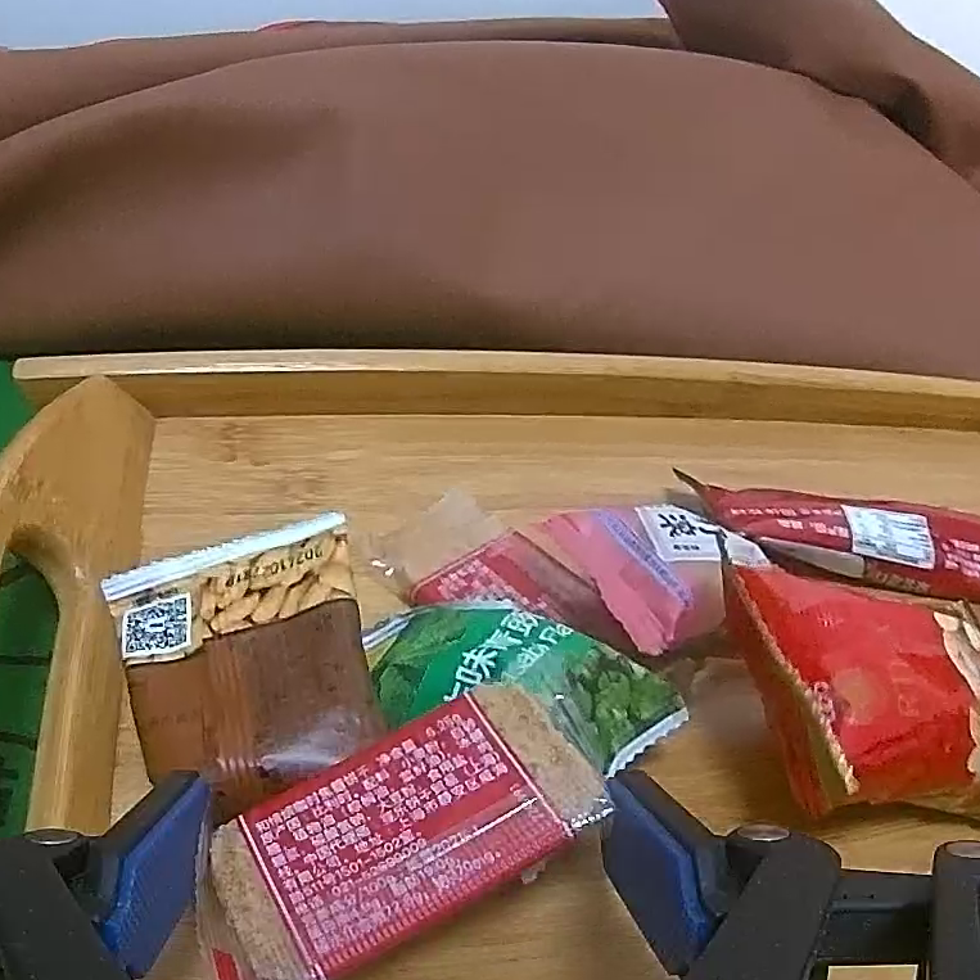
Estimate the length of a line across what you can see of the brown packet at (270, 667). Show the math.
Real size ~ 4.7 cm
Opposite edges: (131, 704), (360, 645)
Apparent size = sqrt((360 - 131)**2 + (704 - 645)**2) = 236 px
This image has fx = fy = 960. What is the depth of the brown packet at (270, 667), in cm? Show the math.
Depth = focal length * real size / apparent size = 960 * 4.7 / 236 = 19.1 cm
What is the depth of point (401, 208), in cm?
30.1
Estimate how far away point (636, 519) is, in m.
0.21
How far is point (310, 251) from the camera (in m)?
0.29
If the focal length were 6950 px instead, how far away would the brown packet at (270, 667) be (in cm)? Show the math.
Depth = focal length * real size / apparent size = 6950 * 4.7 / 236 = 138.4 cm
